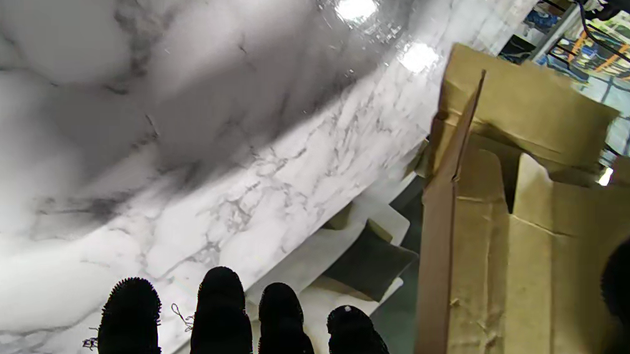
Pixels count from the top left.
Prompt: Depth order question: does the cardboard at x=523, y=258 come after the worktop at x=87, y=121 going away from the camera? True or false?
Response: true

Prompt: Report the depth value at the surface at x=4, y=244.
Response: 12.1 centimetres

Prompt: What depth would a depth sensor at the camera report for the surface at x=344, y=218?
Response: 96.0 centimetres

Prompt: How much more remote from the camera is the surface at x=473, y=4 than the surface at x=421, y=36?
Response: 5.1 centimetres

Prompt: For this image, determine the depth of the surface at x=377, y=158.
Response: 54.9 centimetres

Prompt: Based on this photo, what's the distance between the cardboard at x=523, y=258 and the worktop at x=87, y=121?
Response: 17.5 centimetres

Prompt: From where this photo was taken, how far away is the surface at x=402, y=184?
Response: 112.7 centimetres

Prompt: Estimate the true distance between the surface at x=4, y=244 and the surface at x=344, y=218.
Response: 86.8 centimetres

